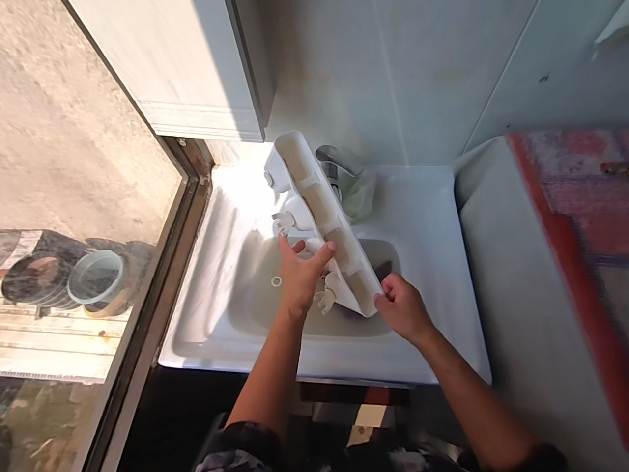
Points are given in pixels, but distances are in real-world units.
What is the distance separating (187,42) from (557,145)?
623mm

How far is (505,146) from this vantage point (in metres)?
0.530

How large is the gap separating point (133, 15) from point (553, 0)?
61.2 centimetres

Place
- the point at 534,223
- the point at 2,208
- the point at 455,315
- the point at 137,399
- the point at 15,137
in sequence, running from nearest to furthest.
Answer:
the point at 534,223 < the point at 137,399 < the point at 455,315 < the point at 15,137 < the point at 2,208

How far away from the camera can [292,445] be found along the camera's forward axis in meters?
1.080

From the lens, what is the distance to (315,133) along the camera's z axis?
0.639 metres

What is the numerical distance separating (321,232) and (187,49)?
0.304 m

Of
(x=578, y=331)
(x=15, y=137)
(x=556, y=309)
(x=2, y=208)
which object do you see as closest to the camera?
(x=578, y=331)

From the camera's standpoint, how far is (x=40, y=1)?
1.554ft

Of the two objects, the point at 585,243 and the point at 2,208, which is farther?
the point at 2,208

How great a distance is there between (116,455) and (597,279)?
764 mm

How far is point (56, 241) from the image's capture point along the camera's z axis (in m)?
1.205

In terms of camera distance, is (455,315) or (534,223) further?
(455,315)

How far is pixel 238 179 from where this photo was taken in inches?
29.48

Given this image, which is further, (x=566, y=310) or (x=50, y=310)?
(x=50, y=310)

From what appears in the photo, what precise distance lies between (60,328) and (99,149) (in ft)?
2.885

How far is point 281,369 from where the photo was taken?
0.369 metres

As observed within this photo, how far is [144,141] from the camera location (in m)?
0.725

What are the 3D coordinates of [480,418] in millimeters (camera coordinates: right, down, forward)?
(199, 218, 336)

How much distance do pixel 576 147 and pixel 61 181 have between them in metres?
1.312

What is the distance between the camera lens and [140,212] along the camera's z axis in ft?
3.389

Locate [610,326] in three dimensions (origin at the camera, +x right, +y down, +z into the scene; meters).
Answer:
(0.365, 0.112, 0.346)

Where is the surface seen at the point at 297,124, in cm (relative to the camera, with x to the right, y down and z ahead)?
(-3.7, -23.7, 61.4)
